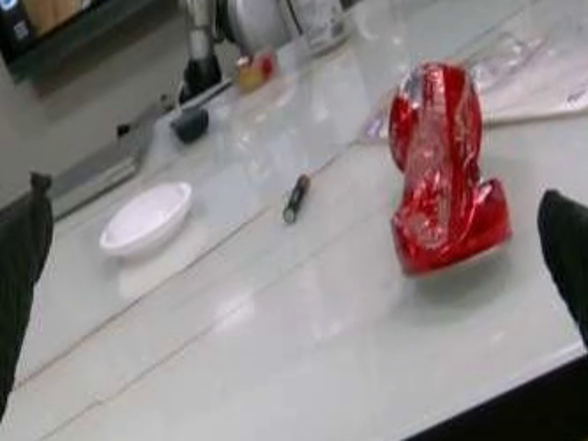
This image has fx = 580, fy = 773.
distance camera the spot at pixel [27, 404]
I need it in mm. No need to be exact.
392 millimeters
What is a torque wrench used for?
It tightens a bolt or nut to a chosen torque.
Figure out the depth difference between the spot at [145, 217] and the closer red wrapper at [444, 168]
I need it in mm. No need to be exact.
236 millimeters
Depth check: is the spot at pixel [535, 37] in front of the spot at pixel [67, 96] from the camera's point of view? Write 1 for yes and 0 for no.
1
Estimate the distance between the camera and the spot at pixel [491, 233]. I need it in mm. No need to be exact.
278 millimeters
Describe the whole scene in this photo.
A tilted view shows a glossy white table with a crumpled shiny red object, a small dark cylinder and a shallow white dish on it. Clear plastic lies behind the red object, and some blurry equipment and part of a screen are in the background. Dark gripper fingers show at the left and right edges.
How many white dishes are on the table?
One
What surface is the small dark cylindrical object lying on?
A glossy white tabletop
